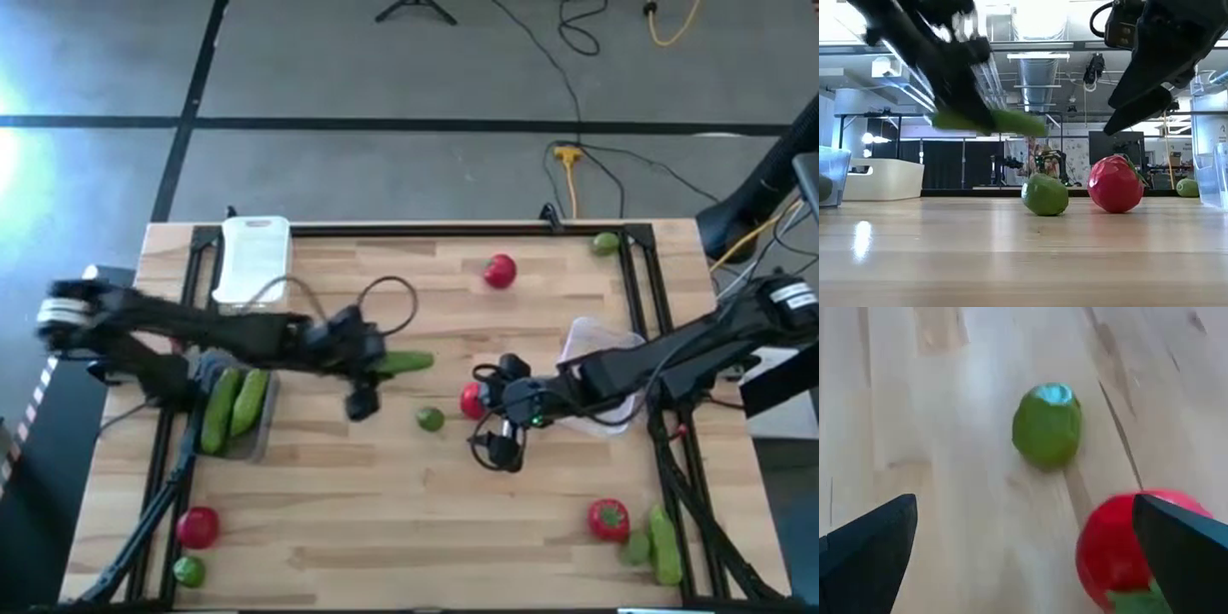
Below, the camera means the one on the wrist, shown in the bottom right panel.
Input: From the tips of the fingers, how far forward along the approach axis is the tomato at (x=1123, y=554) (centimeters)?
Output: 2.1 cm in the pointing direction.
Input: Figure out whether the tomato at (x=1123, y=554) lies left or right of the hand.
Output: I'd say right.
